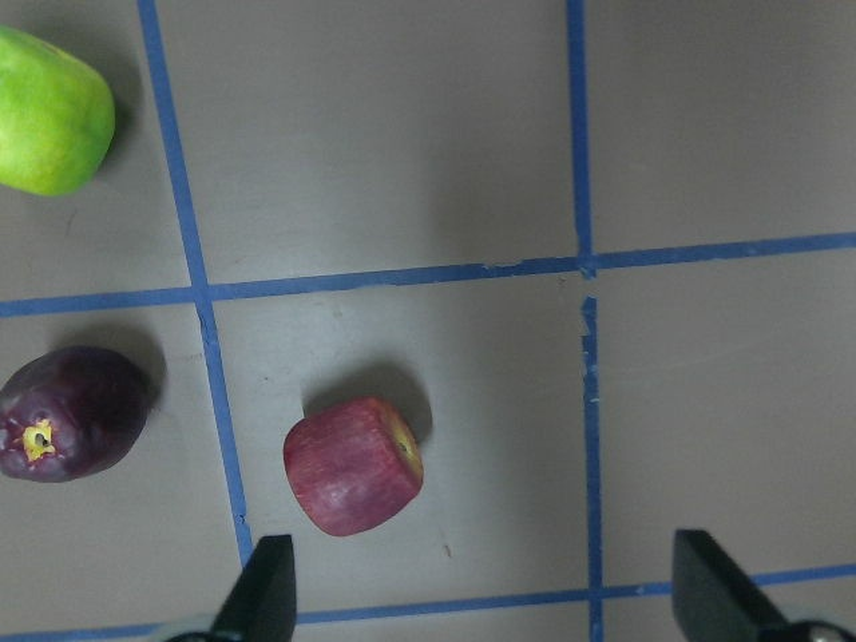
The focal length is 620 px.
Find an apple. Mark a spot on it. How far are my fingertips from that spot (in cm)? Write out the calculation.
Where the fingertips would meet: at (479, 545), depth: about 16.0 cm
Apple: at (352, 458), depth: about 34.4 cm
Forward = object depth - fingertip depth = 34.4 - 16.0 = 18.4 cm
Right of the fingertips: about -5.6 cm
Down from the fingertips: about 1.7 cm
Distance = sqrt(forward^2 + right^2 + down^2) = sqrt(18.4^2 + (-5.6)^2 + 1.7^2) = 19.3 cm
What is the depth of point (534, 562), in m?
0.44
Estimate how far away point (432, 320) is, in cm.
39.4
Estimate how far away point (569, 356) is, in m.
0.40
